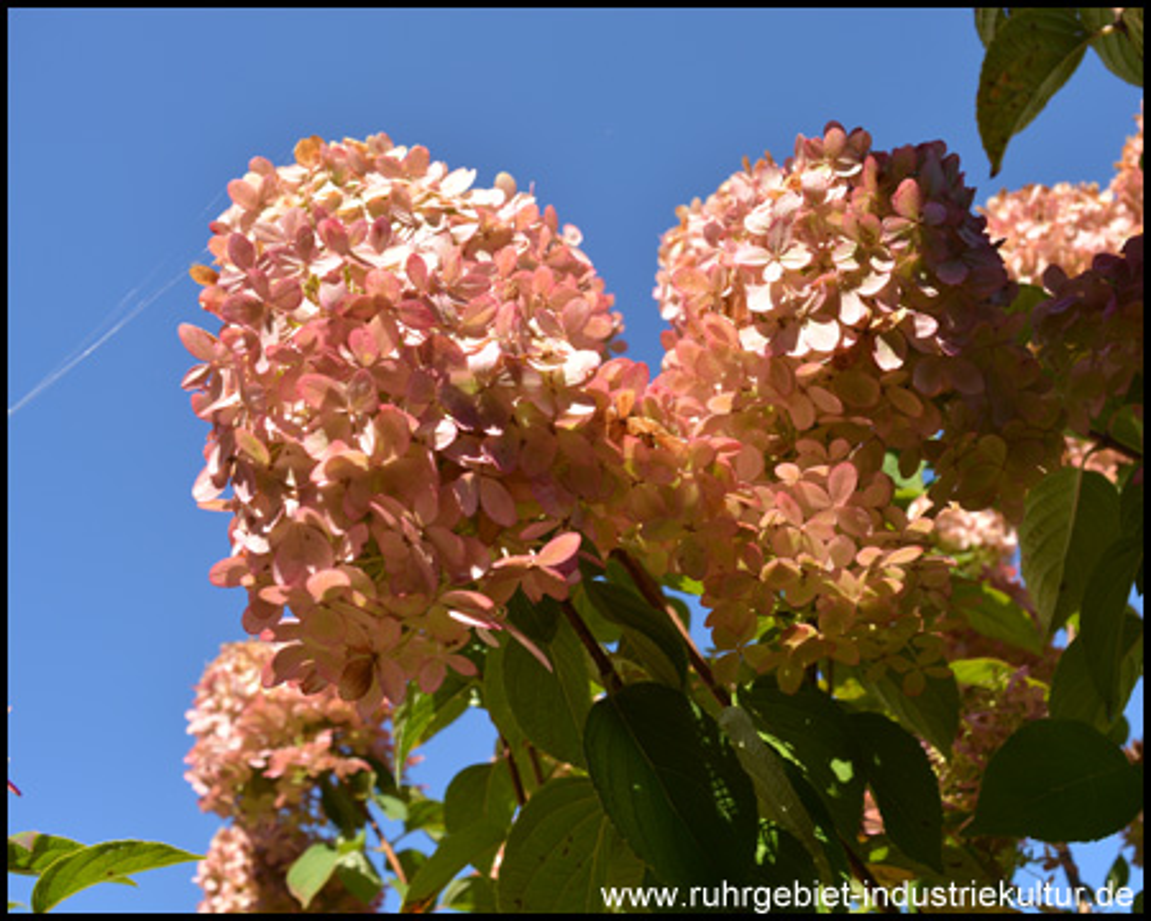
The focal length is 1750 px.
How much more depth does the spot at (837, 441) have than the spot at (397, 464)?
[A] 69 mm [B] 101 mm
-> B
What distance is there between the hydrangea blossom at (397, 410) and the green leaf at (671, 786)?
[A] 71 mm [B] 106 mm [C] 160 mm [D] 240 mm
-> C
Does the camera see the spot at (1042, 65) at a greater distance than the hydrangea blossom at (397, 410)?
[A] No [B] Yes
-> B
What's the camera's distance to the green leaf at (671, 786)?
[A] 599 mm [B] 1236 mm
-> A
